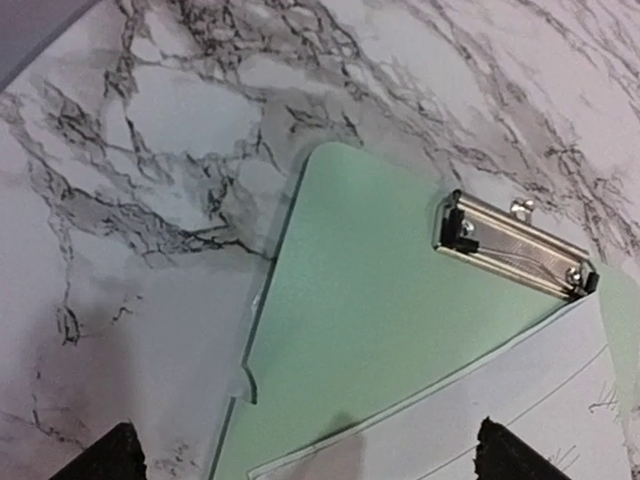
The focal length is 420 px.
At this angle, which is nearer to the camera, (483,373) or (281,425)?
(281,425)

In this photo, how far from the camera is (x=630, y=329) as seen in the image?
0.202m

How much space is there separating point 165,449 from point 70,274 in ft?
0.231

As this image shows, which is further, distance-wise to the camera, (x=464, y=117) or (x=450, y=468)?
(x=464, y=117)

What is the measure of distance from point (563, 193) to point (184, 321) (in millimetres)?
203

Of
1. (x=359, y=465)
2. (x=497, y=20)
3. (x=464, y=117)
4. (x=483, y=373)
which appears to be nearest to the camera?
(x=359, y=465)

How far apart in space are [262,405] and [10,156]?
0.138m

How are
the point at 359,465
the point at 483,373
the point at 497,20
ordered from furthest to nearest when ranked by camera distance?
the point at 497,20
the point at 483,373
the point at 359,465

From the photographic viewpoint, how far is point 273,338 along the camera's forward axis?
149 millimetres

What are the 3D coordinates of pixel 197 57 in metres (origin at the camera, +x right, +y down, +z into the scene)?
(-0.053, -0.079, 0.168)

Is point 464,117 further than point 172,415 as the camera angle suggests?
Yes

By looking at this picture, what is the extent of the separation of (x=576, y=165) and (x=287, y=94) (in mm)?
175

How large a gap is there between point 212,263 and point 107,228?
0.136 ft

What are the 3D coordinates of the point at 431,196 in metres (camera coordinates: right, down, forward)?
(0.049, -0.019, 0.181)

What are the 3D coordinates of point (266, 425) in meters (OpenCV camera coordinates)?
(-0.019, 0.066, 0.140)

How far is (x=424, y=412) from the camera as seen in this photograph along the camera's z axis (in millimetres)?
157

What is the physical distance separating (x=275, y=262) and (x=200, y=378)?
50 mm

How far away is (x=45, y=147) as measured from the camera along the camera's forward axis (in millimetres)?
141

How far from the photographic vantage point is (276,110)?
172 millimetres

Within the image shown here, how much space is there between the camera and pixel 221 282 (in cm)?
14.9

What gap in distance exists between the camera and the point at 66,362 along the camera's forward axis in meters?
0.126

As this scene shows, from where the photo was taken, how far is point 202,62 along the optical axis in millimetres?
168

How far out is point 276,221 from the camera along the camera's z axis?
161mm
